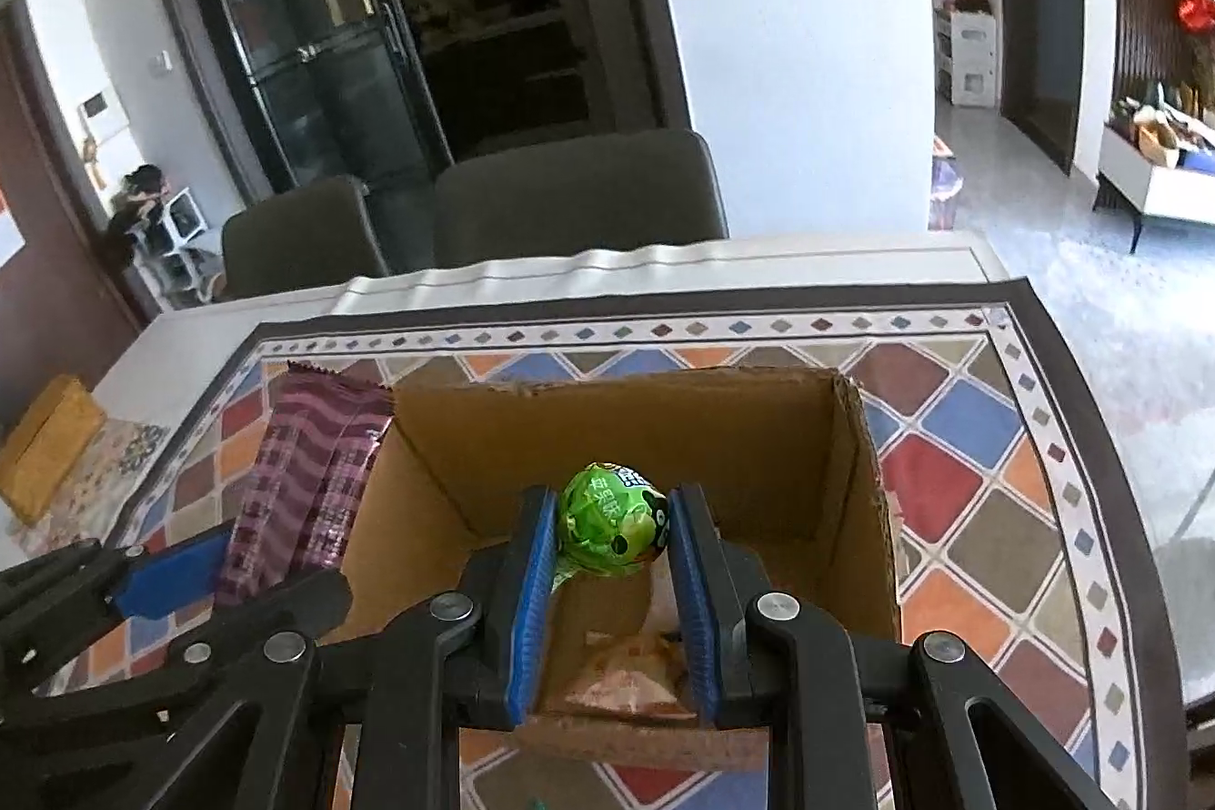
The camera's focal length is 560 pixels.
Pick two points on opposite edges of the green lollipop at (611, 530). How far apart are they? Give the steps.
Actual span: about 2.4 cm
Opposite edges: (609, 576), (615, 464)
Span in the image = sqrt((615 - 609)^2 + (576 - 464)^2) = 112 px
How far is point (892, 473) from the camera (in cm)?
33.6
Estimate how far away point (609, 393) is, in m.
0.25
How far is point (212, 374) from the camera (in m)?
0.64
